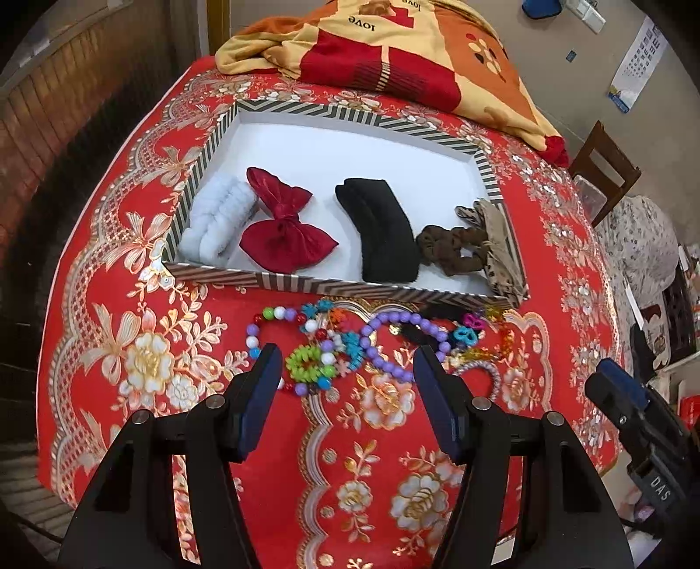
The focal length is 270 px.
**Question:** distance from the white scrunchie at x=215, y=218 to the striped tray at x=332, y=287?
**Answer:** 10.7 centimetres.

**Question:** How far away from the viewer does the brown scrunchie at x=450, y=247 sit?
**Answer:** 23.6 centimetres.

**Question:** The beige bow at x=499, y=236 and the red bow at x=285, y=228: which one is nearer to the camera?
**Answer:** The red bow.

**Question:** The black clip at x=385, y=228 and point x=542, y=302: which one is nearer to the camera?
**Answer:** The black clip at x=385, y=228.

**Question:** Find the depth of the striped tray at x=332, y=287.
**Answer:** 20.0 centimetres.

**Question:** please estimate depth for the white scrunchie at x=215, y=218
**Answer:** 18.8 centimetres.

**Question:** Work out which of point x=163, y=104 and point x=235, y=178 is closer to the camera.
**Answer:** Point x=235, y=178.

